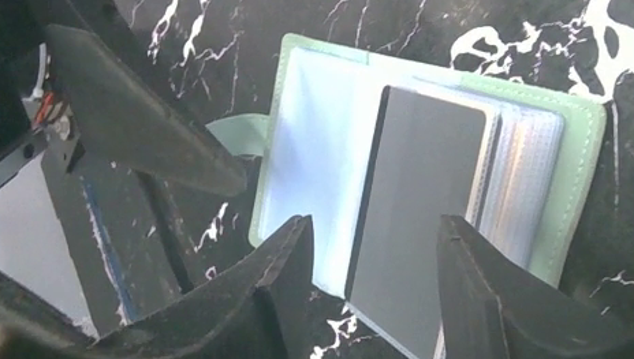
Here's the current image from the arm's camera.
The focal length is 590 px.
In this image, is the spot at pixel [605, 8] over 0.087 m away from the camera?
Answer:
Yes.
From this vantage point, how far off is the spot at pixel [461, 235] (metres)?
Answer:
~0.121 m.
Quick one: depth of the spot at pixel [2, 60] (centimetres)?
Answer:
~21.5 cm.
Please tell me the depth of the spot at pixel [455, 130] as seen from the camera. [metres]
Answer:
~0.185 m.
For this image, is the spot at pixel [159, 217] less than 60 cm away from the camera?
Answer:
Yes.
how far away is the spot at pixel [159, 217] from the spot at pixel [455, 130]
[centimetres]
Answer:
~25.6 cm.
